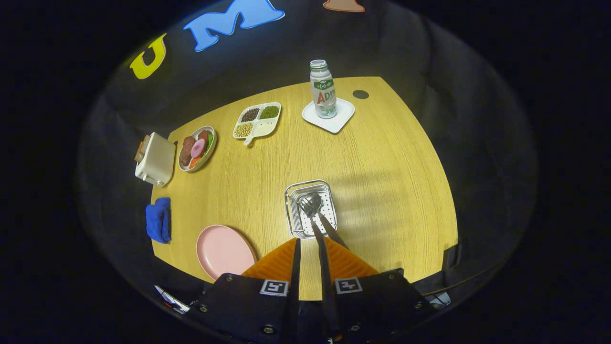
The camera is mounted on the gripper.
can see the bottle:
Yes.
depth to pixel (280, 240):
12.0 inches.
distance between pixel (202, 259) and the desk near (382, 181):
21.0 inches.
